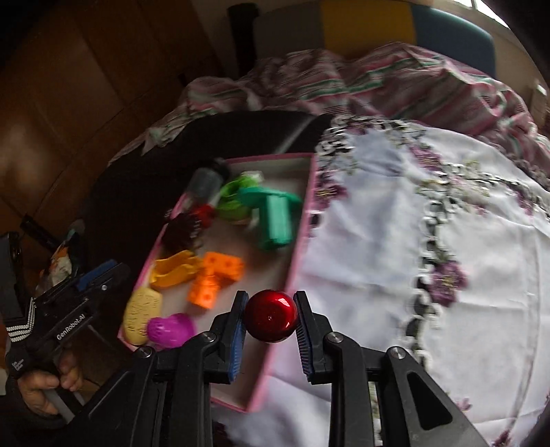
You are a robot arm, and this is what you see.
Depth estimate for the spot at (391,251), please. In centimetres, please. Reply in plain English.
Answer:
I'd estimate 20.0 cm.
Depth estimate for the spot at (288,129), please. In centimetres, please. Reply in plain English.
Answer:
I'd estimate 38.9 cm.
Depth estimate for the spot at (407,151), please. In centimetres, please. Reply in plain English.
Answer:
I'd estimate 26.7 cm.
